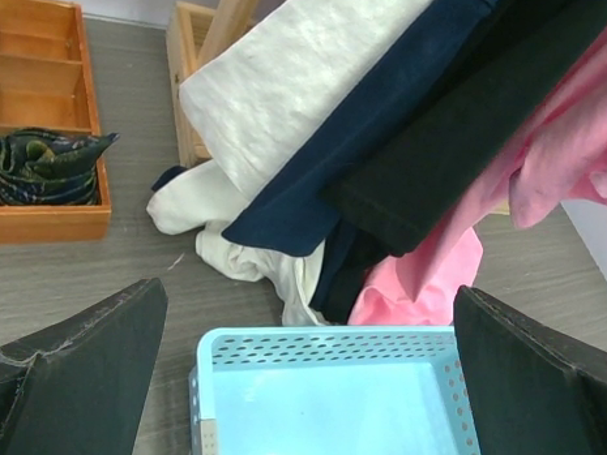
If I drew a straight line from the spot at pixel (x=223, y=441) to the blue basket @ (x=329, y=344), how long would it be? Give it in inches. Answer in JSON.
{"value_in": 4.6}
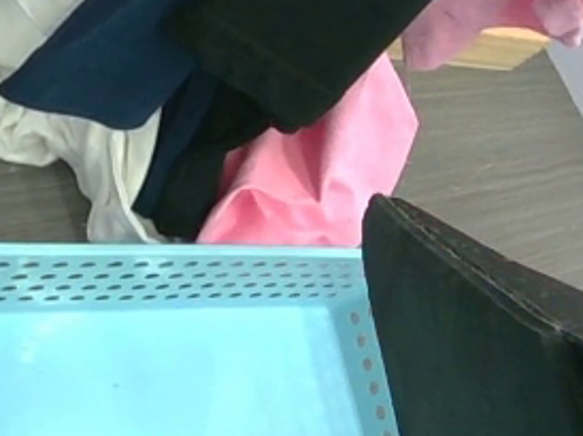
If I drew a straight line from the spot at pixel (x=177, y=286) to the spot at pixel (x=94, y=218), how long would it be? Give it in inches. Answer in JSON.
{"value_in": 2.4}
